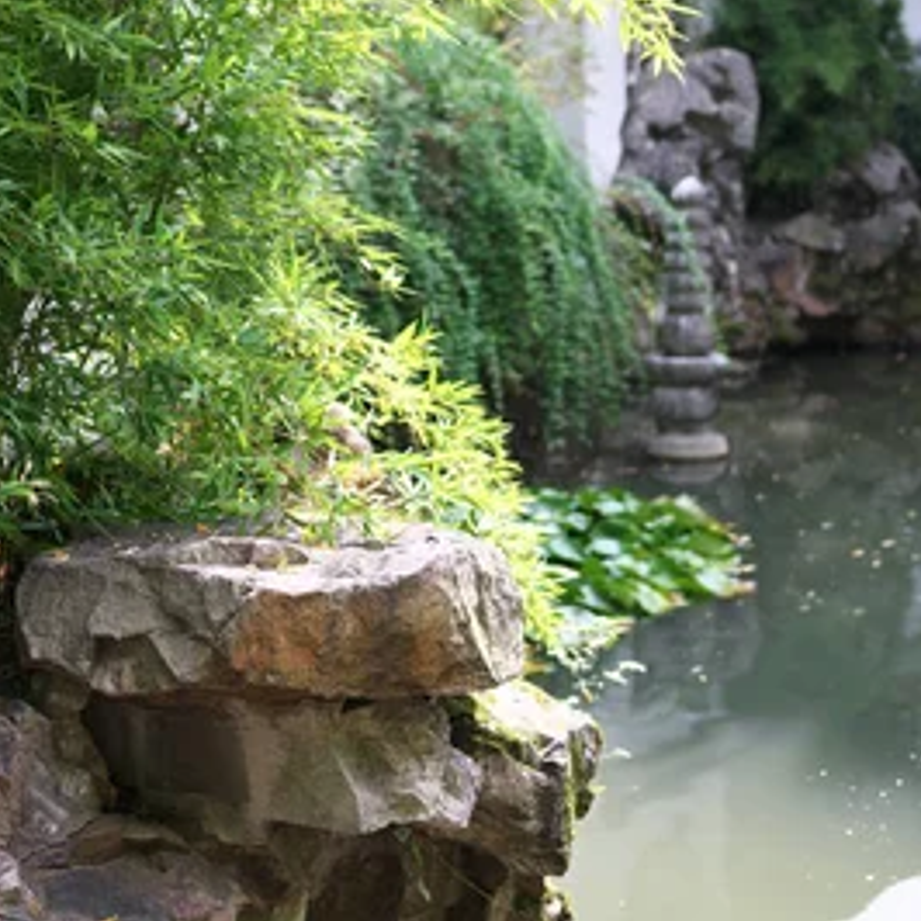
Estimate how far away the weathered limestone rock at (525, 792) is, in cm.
293.4
